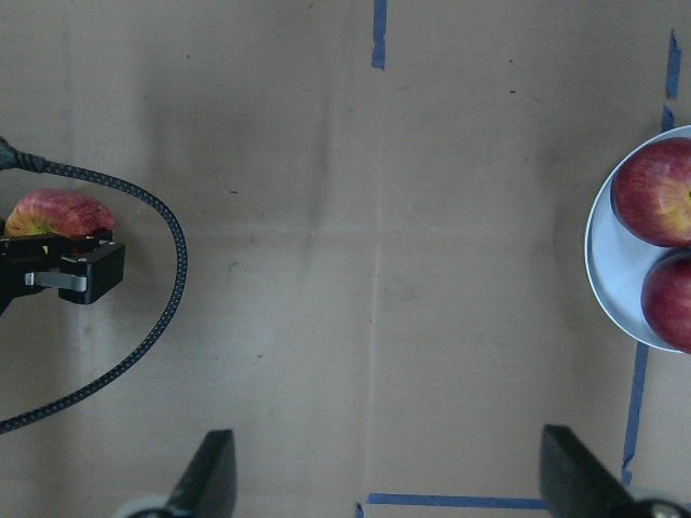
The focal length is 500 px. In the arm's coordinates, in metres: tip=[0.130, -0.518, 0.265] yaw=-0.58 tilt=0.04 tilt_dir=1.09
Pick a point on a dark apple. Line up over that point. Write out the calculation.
Dark apple: at (665, 296)
Going straight down, the gripper lands at: (365, 306)
Gap right in the image ≈ 0.226 m
Gap up in the image ≈ 0.009 m
Image right, in the arm's axes = (cos(yaw), sin(yaw)) = (cos(-0.58), sin(-0.58)) = (0.836, -0.548)
Image up, in the arm's axes = (-sin(yaw), cos(yaw)) = (0.548, 0.836)
Move = gap right × image right + gap up × image up = 0.226 × (0.836, -0.548) + 0.009 × (0.548, 0.836) = (0.194, -0.116) m
Target = tip + move = (0.130, -0.518) + (0.194, -0.116) = (0.324, -0.634) m
Length of the move = √(0.194² + (-0.116)²) = 0.226 m
Lined up before the move (within 0.02 m)? 0.226 ≥ 0.02, so no
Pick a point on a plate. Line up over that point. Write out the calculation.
Plate: at (620, 259)
Going straight down, the gripper lands at: (365, 306)
Gap right in the image ≈ 0.210 m
Gap up in the image ≈ 0.036 m
Image right, in the arm's axes = (cos(yaw), sin(yaw)) = (cos(-0.58), sin(-0.58)) = (0.836, -0.548)
Image up, in the arm's axes = (-sin(yaw), cos(yaw)) = (0.548, 0.836)
Move = gap right × image right + gap up × image up = 0.210 × (0.836, -0.548) + 0.036 × (0.548, 0.836) = (0.195, -0.085) m
Target = tip + move = (0.130, -0.518) + (0.195, -0.085) = (0.325, -0.603) m
Length of the move = √(0.195² + (-0.085)²) = 0.213 m
Lined up before the move (within 0.02 m)? 0.213 ≥ 0.02, so no
